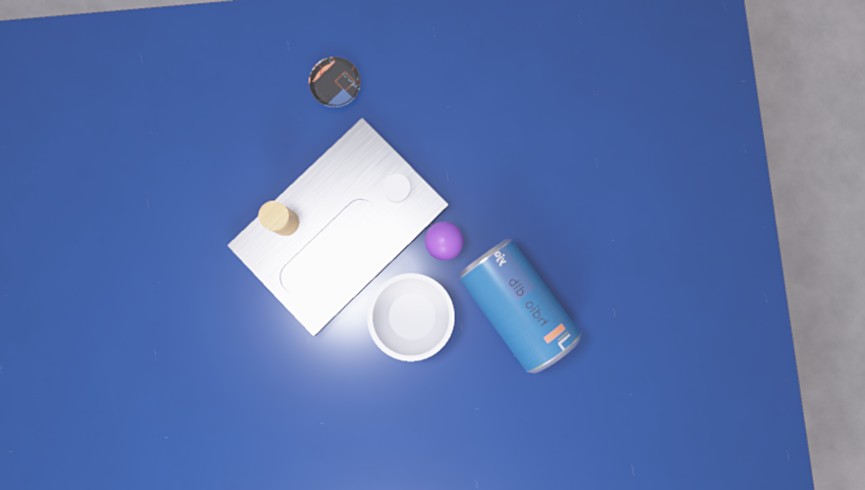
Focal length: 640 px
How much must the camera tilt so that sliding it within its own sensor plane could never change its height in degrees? 6
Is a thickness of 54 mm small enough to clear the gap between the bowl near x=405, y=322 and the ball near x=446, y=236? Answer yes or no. no
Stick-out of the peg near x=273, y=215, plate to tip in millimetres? 52
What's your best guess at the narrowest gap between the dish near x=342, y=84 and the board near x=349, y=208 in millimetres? 24
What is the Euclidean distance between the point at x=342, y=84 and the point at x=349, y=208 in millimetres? 138
